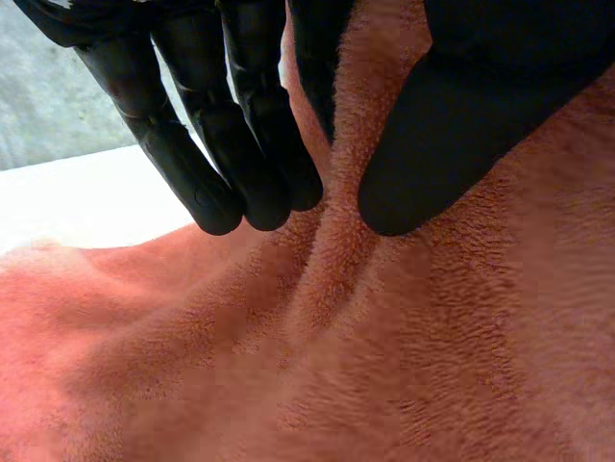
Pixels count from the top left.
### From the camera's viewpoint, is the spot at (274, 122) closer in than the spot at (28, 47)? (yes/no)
yes

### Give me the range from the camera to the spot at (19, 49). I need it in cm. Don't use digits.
fifty-one centimetres

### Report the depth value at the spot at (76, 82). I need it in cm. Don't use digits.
fifty-six centimetres

